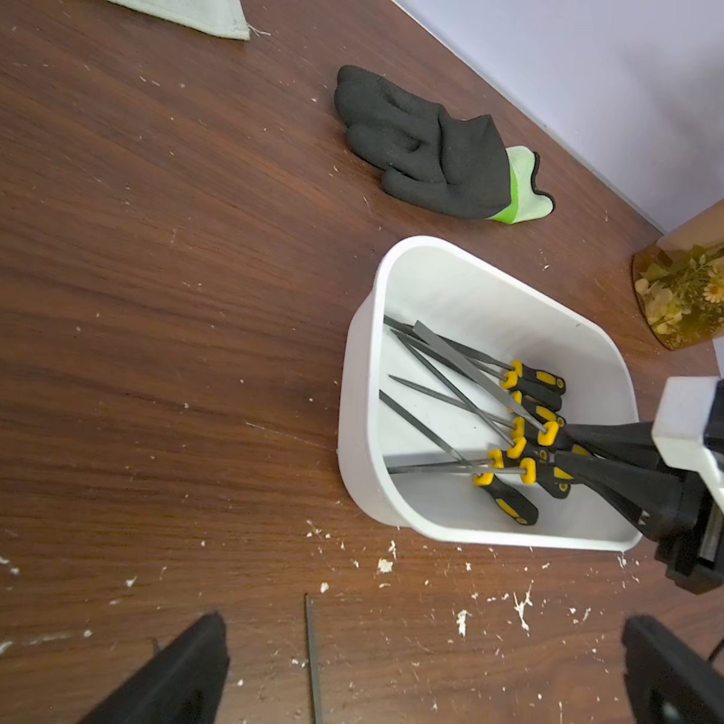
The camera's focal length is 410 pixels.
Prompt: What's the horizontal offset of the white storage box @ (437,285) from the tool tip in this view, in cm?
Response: 1.2 cm right

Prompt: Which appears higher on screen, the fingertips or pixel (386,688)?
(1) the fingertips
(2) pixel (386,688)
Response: 1

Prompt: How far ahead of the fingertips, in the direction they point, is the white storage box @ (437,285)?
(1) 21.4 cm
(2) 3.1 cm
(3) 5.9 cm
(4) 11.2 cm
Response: 1

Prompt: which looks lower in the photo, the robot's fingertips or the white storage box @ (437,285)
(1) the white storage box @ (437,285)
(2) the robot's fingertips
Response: 2

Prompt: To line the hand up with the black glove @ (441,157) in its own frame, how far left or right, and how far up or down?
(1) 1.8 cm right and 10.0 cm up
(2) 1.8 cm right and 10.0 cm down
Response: 1

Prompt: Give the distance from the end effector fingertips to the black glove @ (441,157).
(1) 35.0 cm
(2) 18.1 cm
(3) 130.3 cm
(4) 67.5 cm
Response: 1

